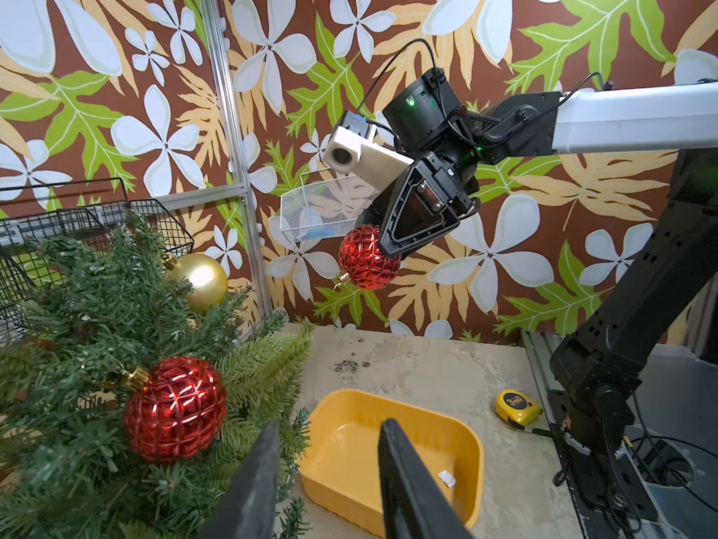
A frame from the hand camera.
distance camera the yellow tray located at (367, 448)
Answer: Looks like 48.9 cm.
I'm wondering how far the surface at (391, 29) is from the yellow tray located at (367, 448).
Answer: Straight line: 75.6 cm.
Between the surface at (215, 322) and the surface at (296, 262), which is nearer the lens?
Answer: The closer one is the surface at (215, 322).
